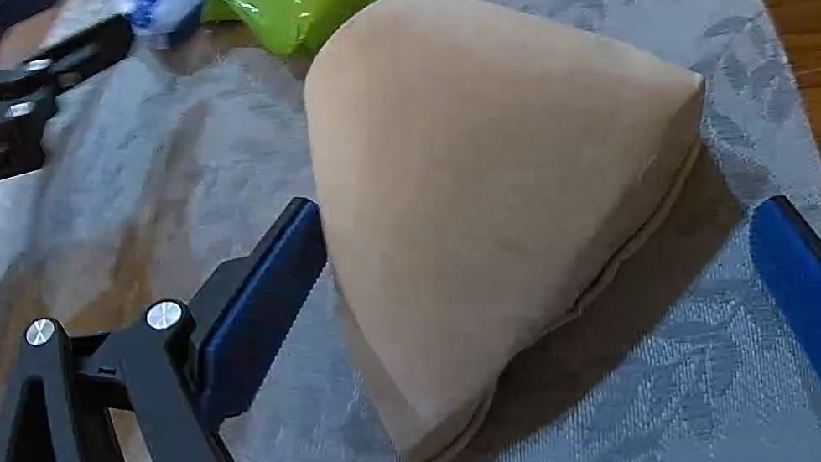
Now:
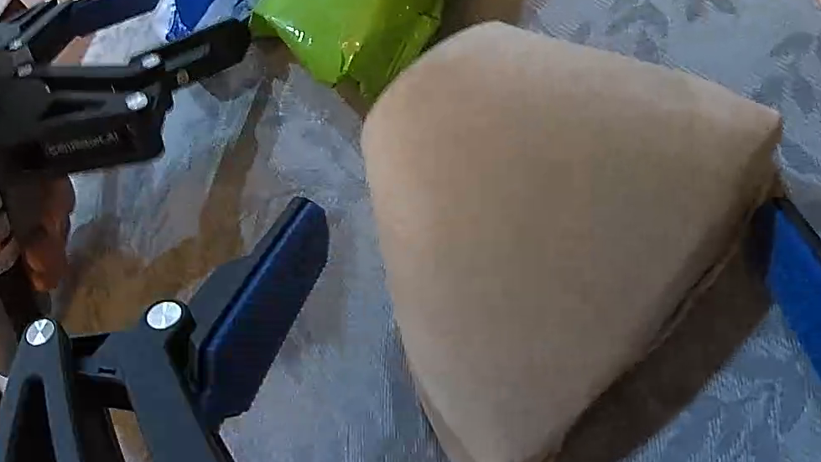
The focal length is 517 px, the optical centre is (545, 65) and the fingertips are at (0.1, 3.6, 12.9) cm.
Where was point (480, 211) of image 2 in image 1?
[415, 162]
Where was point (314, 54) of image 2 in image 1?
[270, 29]
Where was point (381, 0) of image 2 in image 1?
out of view
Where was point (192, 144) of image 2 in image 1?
[147, 121]
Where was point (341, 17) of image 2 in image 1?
out of view
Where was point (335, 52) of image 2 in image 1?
[290, 25]
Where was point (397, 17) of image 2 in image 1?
out of view
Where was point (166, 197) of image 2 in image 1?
[119, 174]
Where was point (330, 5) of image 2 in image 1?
out of view
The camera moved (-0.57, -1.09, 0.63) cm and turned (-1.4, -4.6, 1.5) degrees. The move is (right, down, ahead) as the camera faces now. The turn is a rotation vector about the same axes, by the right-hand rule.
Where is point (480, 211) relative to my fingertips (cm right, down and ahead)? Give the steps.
In image 1: (415, 162)
Lens distortion: small
With the camera's turn undone = (415, 162) rotated by (1.4, 4.6, -1.5) degrees = (461, 150)
Disparity in y = 150 − 211 = -61 px
Pixels from centre = 150 − 65 = 85 px
Depth = (focal length × move down − pixels from centre × move ahead) / disparity = (517 × (-1.09) − 85 × 0.63) / (-61) = (-563.53 − 53.55) / (-61) = -617.08 / (-61) = 10.1 cm
Right of the camera = (x − centre x) × depth / focal length = (480 − 545) × 10.1 / 517 = -1.3 cm
Down from the camera = (y − centre y) × depth / focal length = (211 − 65) × 10.1 / 517 = 2.9 cm
Offset = (right, down, depth) − fingertips = (-1.3, 2.9, 10.1) − (0.1, 3.6, 12.9) = (-1.4, -0.7, -2.8) cm
Between the fingers? maybe
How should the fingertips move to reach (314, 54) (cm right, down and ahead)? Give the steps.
In image 1: (270, 29)
Lens distortion: too large to triangulate
Estimated depth ≈ 14.9 cm
Right of the camera ≈ -7.1 cm
Down from the camera ≈ -0.3 cm
Offset = (right, down, depth) − fingertips = (-7.1, -0.3, 14.9) − (0.1, 3.6, 12.9) = (-7.2, -3.9, 2.0) cm
Between the fingers? no
